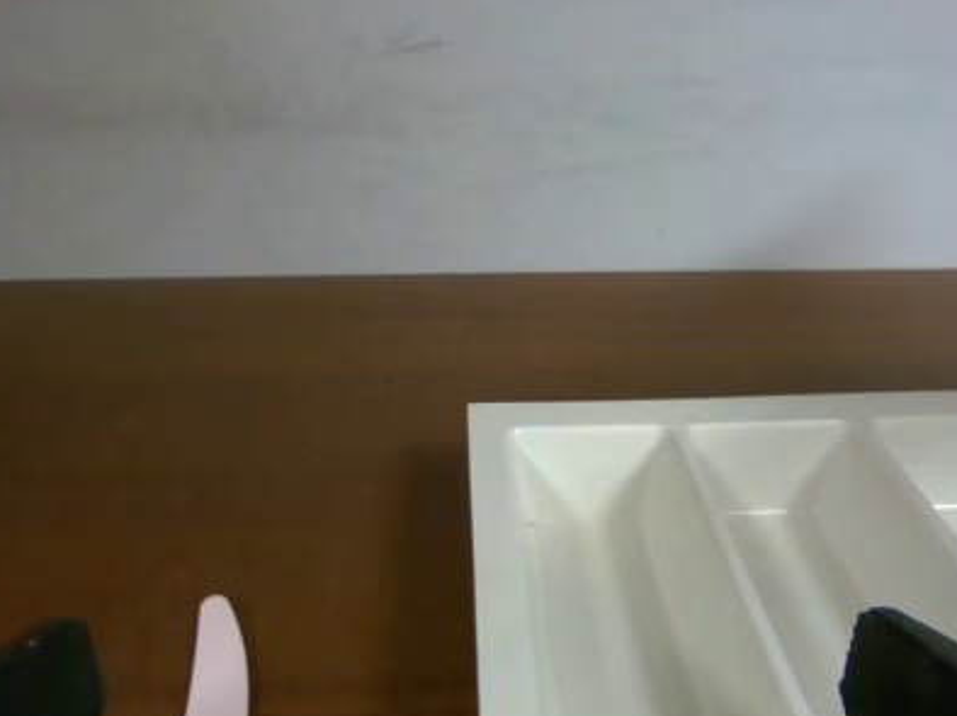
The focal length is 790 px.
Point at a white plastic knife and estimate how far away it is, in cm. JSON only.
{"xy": [212, 702], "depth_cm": 28.7}
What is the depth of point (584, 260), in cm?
61.5
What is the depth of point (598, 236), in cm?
60.5
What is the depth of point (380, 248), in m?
0.607
